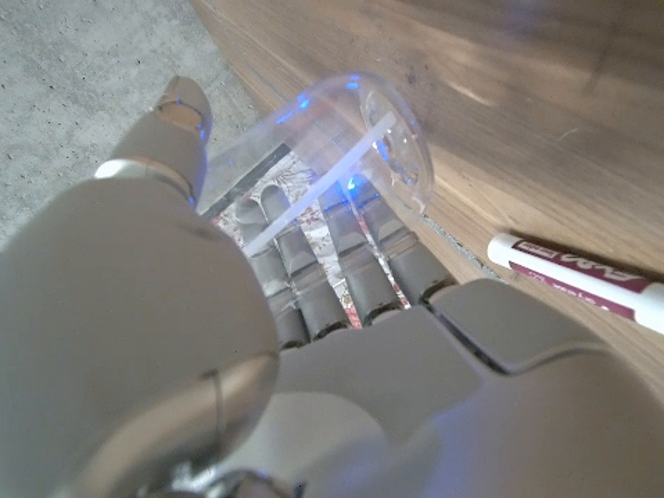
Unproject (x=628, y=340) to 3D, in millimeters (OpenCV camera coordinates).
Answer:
(158, 45, 167)

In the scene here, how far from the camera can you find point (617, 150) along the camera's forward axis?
0.352 feet

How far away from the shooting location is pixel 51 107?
0.608m

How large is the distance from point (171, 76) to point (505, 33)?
765 mm

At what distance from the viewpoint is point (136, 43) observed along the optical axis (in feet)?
2.049

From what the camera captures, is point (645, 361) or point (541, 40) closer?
point (541, 40)

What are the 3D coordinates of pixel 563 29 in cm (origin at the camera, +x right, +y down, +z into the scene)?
(7.0, -6.1, 9.7)

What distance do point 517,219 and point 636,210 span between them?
65 millimetres

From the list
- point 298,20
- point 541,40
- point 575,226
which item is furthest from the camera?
point 298,20

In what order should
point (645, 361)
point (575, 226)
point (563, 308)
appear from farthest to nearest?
point (563, 308), point (645, 361), point (575, 226)

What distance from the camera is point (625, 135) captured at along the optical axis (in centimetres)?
10.2

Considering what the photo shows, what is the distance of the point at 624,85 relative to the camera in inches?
3.67

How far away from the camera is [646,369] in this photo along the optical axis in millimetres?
171

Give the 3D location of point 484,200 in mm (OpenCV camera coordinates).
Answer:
(95, -28, 197)

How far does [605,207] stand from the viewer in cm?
12.6

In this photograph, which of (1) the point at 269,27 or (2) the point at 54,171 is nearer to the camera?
(1) the point at 269,27

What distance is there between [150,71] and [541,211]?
30.64 inches

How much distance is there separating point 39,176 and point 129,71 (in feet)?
0.946

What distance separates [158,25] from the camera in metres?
0.630

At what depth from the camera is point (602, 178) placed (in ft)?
0.388

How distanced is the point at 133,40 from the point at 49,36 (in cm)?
13.2

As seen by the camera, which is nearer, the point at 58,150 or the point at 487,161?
the point at 487,161

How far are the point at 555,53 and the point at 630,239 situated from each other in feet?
0.245
